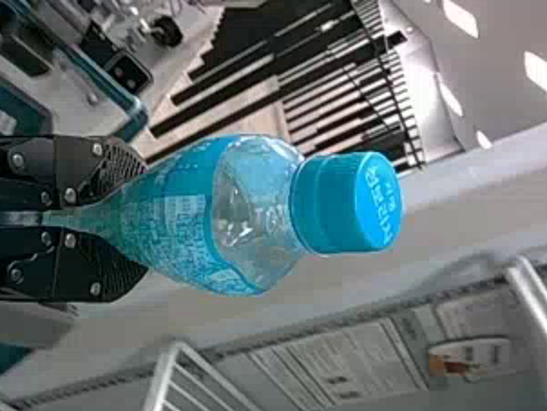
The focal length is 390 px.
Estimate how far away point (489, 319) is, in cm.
32.7
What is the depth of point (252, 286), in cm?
12.8
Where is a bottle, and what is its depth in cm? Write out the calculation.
Position in the image: (238, 207)
Opposite edges: (222, 138), (222, 292)
Size in pixels = 292 − 138 = 154 px
Physical size ≈ 5.0 cm
Depth = focal length × physical size ÷ size in pixels = 390 × 5.0 ÷ 154 = 12.7 cm
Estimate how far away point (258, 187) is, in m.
0.118
